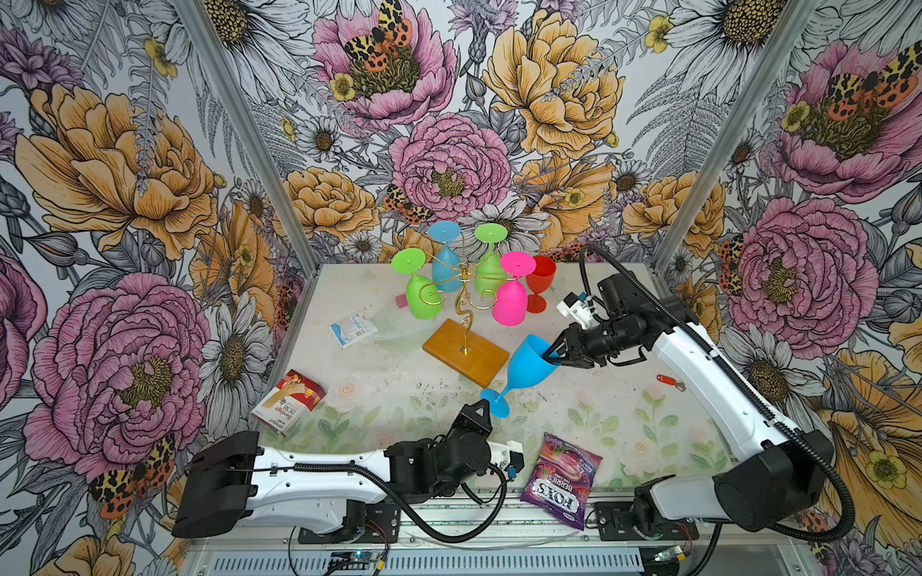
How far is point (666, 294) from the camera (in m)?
1.238
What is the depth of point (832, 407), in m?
0.691
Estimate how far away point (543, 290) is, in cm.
107.1
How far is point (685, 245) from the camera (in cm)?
115.1
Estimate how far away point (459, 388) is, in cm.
95.5
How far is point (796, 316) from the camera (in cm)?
76.3
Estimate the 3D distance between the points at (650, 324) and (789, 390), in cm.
50.3
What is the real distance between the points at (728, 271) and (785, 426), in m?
0.657
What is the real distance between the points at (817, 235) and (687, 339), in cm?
46.8
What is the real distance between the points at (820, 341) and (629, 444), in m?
0.433
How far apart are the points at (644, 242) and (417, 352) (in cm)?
83.5
